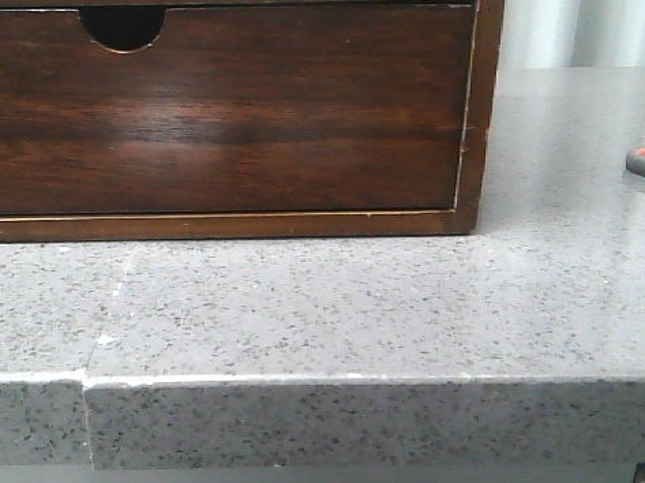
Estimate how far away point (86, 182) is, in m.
0.334
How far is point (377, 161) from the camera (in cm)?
33.3
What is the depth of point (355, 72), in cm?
31.7
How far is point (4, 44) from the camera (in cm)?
31.1
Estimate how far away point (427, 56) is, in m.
0.315
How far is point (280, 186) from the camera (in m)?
0.339
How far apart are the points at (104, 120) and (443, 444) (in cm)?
21.0
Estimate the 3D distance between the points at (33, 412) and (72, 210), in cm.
12.5
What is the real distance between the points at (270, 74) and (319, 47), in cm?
2.6
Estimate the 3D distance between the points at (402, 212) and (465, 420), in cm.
12.9
